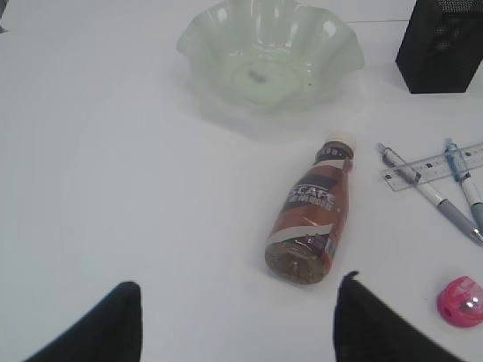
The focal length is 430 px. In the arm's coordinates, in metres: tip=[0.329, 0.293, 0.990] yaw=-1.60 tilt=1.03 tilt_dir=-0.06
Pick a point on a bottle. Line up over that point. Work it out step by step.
Bottle: pixel (303, 240)
Where the gripper would land: below the image
Offset right in the image ≈ 0.065 m
Offset up in the image ≈ 0.141 m
Image right, in the arm's axes = (cos(yaw), sin(yaw)) = (cos(-1.60), sin(-1.60)) = (-0.029, -1.000)
Image up, in the arm's axes = (-sin(yaw), cos(yaw)) = (1.000, -0.029)
Move = offset right × image right + offset up × image up = 0.065 × (-0.029, -1.000) + 0.141 × (1.000, -0.029) = (0.139, -0.069) m
Goal = tip + move = (0.329, 0.293) + (0.139, -0.069) = (0.468, 0.224) m
Distance to move = √(0.139² + (-0.069)²) = 0.155 m
Already lined up (within 0.02 m)? 0.155 ≥ 0.02, so no
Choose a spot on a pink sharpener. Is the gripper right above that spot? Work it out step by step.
Pink sharpener: pixel (465, 305)
Where the gripper would land: below the image
Offset right in the image ≈ 0.203 m
Offset up in the image ≈ 0.106 m
Image right, in the arm's axes = (cos(yaw), sin(yaw)) = (cos(-1.60), sin(-1.60)) = (-0.029, -1.000)
Image up, in the arm's axes = (-sin(yaw), cos(yaw)) = (1.000, -0.029)
Move = offset right × image right + offset up × image up = 0.203 × (-0.029, -1.000) + 0.106 × (1.000, -0.029) = (0.100, -0.206) m
Goal = tip + move = (0.329, 0.293) + (0.100, -0.206) = (0.429, 0.087) m
Distance to move = √(0.100² + (-0.206)²) = 0.229 m
Lined up (within 0.02 m)? 0.229 ≥ 0.02, so no
